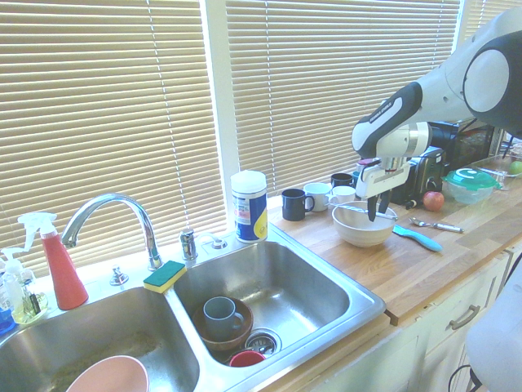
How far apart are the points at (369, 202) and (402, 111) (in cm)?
37.2
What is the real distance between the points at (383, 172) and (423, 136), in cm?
16.5
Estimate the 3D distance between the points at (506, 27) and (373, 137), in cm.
30.0
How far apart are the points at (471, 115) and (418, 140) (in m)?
0.179
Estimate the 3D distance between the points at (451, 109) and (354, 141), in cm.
24.1
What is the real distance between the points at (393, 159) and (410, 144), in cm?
11.5
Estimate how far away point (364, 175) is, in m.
0.841
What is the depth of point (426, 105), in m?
0.555
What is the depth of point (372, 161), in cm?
87.1
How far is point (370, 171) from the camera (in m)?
0.841
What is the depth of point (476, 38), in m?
0.453
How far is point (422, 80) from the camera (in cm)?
56.4
